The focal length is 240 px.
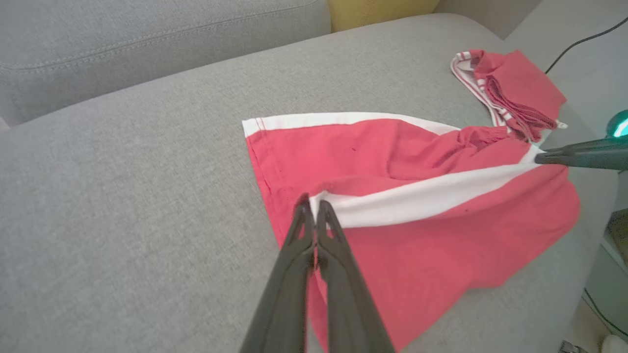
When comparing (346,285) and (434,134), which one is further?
(434,134)

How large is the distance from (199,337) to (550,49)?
3.482 feet

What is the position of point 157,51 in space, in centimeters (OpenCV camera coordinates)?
(-21.6, -18.9, 32.3)

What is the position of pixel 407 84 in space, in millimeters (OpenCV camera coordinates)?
(126, -137, 317)

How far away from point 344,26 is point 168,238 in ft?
1.876

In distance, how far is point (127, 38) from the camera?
0.300m

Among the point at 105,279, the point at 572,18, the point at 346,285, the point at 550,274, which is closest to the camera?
the point at 346,285

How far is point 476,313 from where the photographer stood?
213mm

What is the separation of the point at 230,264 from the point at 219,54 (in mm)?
341

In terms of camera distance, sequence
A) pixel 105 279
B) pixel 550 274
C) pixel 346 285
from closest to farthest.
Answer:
pixel 346 285 → pixel 105 279 → pixel 550 274

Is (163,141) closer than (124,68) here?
Yes

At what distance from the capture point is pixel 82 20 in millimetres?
278

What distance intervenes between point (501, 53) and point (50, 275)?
0.697 meters

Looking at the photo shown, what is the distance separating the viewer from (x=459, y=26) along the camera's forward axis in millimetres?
481

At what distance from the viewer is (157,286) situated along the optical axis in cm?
16.2

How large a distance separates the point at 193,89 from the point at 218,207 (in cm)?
14.3

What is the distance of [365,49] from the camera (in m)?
0.344

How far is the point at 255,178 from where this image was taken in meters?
0.211

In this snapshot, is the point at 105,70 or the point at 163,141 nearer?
the point at 163,141

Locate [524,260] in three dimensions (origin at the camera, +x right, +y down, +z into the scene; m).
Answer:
(0.196, 0.068, 0.216)

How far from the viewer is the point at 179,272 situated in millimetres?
169

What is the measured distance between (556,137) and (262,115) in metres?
0.458

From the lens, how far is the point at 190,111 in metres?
0.234
